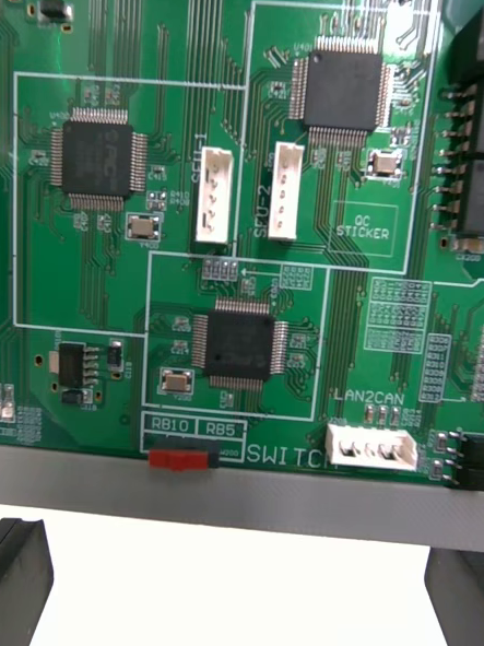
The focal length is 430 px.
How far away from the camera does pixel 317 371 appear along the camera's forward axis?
6.5 cm

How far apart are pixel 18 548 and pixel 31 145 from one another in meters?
0.073

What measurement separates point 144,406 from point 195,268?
23 mm

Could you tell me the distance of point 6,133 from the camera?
6.1 cm

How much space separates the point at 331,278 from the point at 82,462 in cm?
4.9

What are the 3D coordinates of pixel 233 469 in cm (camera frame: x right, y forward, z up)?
(-0.1, 6.8, -2.3)

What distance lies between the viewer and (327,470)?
6.7 cm

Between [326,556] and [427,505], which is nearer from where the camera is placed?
[427,505]

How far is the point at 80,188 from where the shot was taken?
61mm

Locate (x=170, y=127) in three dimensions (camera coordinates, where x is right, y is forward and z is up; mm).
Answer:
(-10, 60, 27)

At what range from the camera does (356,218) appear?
0.061m

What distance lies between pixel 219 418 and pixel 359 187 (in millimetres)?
40

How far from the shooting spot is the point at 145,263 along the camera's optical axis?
63mm

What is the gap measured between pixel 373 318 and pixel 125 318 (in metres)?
0.037

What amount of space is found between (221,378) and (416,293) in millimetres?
31

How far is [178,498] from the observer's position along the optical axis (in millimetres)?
69

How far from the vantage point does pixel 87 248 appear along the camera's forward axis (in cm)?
6.3

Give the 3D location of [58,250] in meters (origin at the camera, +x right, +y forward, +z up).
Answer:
(-0.027, 0.063, 0.011)

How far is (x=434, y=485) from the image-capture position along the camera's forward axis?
0.067 m

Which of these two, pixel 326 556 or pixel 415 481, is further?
pixel 326 556

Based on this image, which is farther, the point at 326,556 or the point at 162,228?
the point at 326,556
